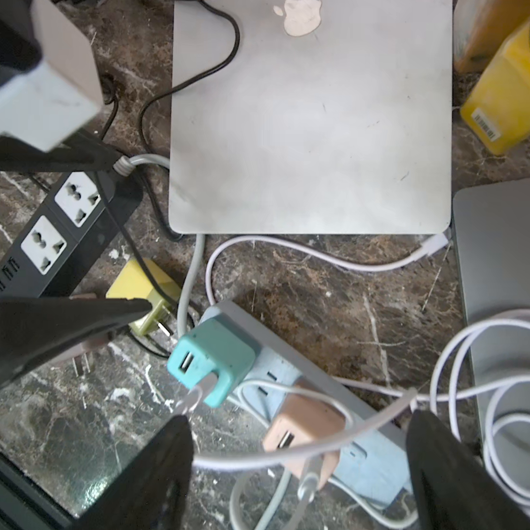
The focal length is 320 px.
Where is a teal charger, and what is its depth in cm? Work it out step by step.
Location: (211, 359)
Endpoints: (186, 333), (241, 381)
Span in the image = √((241 - 186)² + (381 - 333)²) = 73 px
Actual span ≈ 4.2 cm
Distance from the camera = focal length × actual span / span in the image = 320 × 4.2 / 73 = 18.4 cm
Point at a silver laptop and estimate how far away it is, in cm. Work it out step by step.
Location: (312, 110)
Endpoints: (170, 97), (450, 98)
Span in the image = √((450 - 170)² + (98 - 97)²) = 280 px
Actual span ≈ 21.1 cm
Distance from the camera = focal length × actual span / span in the image = 320 × 21.1 / 280 = 24.1 cm
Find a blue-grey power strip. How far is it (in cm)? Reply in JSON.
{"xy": [371, 460], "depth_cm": 21.6}
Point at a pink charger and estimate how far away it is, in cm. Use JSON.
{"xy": [306, 434], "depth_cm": 17.6}
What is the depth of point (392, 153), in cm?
22.8
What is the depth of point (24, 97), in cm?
8.8
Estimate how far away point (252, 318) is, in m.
0.251
